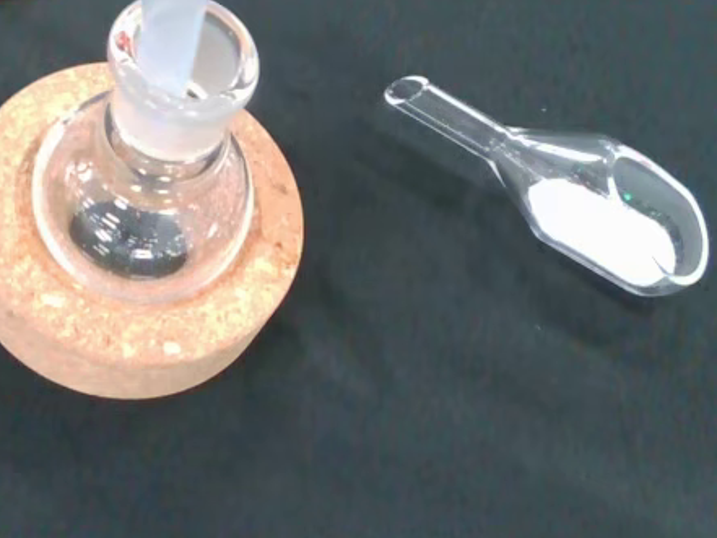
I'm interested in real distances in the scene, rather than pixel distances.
The estimated distance from the spot at pixel (449, 418) to the spot at pixel (75, 111) is 13 centimetres.
From the viewpoint of this photo, the spot at pixel (82, 364) is 22 centimetres away.
Looking at the spot at pixel (75, 111) and the spot at pixel (462, 477), the one further back is the spot at pixel (462, 477).
The nearer to the camera, of the spot at pixel (73, 28) and the spot at pixel (153, 473), is the spot at pixel (153, 473).
The distance between the lens and the spot at pixel (449, 418) is 27 centimetres.
In camera coordinates, the spot at pixel (285, 472) has a depth of 24 centimetres.
